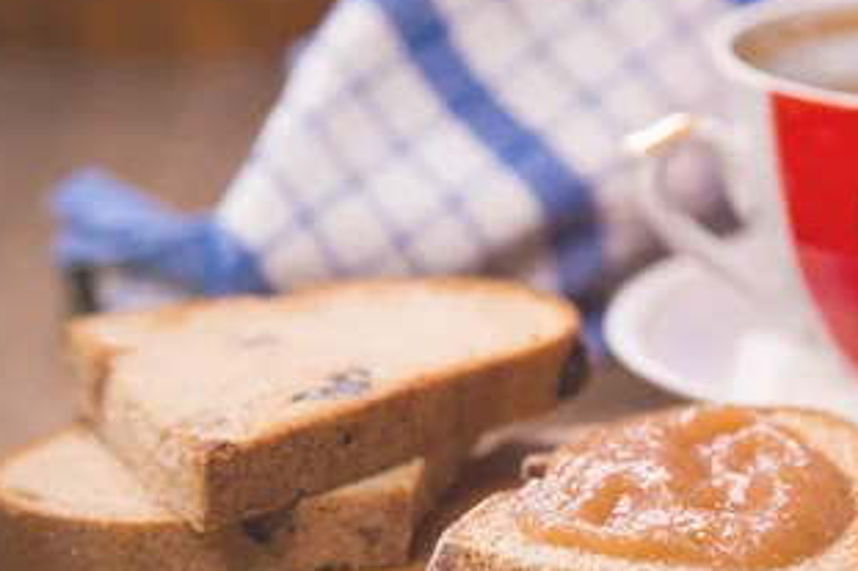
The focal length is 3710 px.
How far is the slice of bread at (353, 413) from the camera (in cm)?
60.7
